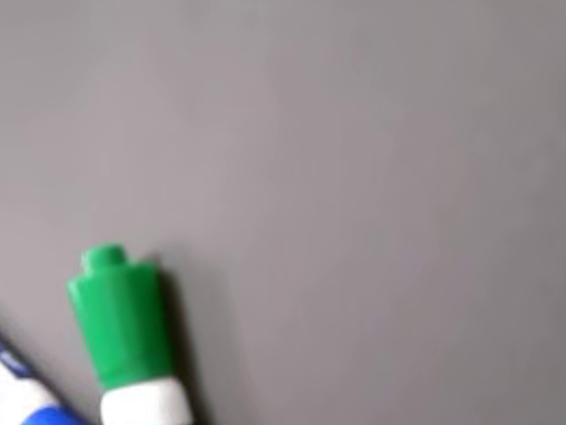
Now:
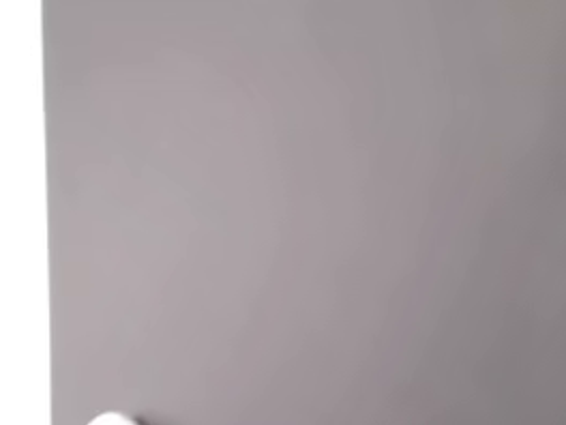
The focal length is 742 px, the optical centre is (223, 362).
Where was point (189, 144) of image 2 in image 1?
out of view
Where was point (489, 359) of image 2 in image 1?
[132, 159]
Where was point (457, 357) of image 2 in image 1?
[114, 161]
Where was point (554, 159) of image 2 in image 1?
out of view
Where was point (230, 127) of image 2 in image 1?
out of view
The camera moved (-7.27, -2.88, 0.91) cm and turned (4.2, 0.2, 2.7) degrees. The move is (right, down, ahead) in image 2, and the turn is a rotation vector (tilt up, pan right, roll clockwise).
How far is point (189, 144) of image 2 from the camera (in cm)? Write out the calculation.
In image 1: out of view, so can't triangulate
Depth by eye: about 20.2 cm
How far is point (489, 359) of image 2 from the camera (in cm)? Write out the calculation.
In image 1: (132, 159)
Lens distortion: small
With the camera's turn undone = (132, 159) rotated by (-4.2, -0.2, -2.7) degrees = (123, 221)
Parallax in x = 123 - 489 = -366 px
Pixels from centre = 123 - 223 = -100 px
Depth = (focal length * move right - pixels from centre * move ahead) / parallax = (742 * (-7.27) - (-100) * 0.91) / (-366) = (-5394.34 - (-91)) / (-366) = -5303.34 / (-366) = 14.5 cm
